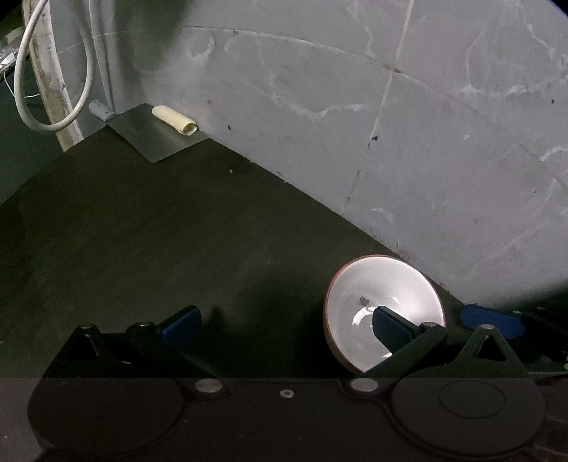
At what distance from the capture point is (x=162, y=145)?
0.286 meters

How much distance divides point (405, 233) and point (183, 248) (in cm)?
19.7

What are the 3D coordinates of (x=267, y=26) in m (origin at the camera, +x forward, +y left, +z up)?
(0.169, 0.024, 0.186)

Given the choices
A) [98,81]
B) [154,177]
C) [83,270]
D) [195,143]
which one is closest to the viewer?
[83,270]

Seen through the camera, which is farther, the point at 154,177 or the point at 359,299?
the point at 154,177

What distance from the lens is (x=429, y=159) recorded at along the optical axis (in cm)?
17.5

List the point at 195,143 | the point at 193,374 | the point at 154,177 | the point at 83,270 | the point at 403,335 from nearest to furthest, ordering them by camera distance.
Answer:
the point at 193,374, the point at 403,335, the point at 83,270, the point at 154,177, the point at 195,143

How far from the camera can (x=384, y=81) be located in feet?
0.513

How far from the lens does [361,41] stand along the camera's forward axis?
0.469ft

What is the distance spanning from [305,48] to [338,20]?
1.51 inches

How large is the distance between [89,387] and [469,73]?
0.746 feet

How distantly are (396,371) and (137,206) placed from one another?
261 mm

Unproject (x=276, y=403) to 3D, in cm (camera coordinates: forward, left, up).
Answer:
(5.4, 0.4, -3.5)

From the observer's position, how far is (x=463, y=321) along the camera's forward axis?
0.670ft

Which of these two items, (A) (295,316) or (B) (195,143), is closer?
(A) (295,316)

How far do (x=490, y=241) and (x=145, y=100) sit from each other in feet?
1.616

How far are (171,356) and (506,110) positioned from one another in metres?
0.214

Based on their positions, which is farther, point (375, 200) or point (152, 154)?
point (152, 154)

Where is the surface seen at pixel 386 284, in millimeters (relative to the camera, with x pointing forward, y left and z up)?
(203, -71, -28)

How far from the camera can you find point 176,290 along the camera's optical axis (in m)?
0.194

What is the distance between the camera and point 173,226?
0.743ft

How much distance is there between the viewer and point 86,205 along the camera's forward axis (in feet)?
0.740

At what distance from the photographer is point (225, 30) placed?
19.0 centimetres
